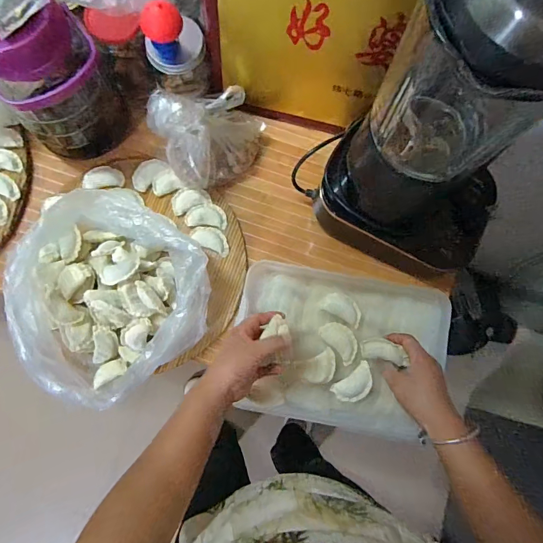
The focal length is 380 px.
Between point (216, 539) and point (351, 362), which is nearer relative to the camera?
point (216, 539)

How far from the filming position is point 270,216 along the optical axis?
2.149ft

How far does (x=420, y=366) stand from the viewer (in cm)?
48.0

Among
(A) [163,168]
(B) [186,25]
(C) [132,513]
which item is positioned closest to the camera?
(C) [132,513]

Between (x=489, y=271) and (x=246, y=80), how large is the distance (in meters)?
0.90

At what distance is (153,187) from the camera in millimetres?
639

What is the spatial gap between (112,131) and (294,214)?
34.2 cm

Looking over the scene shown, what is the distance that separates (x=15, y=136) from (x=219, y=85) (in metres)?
0.36

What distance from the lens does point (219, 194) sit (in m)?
0.65

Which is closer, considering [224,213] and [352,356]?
[352,356]

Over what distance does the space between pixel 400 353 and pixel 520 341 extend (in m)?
0.89

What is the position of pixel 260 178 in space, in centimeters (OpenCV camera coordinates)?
(-2.0, -16.4, 67.4)

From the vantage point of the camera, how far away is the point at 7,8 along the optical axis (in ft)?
1.38

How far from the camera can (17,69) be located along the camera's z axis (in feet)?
1.48

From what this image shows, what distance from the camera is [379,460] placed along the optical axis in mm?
1229

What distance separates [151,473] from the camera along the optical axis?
368mm

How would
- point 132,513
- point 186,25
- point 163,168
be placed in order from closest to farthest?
point 132,513
point 186,25
point 163,168

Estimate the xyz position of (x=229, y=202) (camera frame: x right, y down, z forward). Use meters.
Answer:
(-0.072, -0.117, 0.651)

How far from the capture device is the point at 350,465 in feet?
4.07

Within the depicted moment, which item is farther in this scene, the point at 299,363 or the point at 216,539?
the point at 299,363

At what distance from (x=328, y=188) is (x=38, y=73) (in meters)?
0.41

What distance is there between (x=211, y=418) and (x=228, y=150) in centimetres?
41.0

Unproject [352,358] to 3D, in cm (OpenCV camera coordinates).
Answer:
(12.1, 13.0, 56.5)
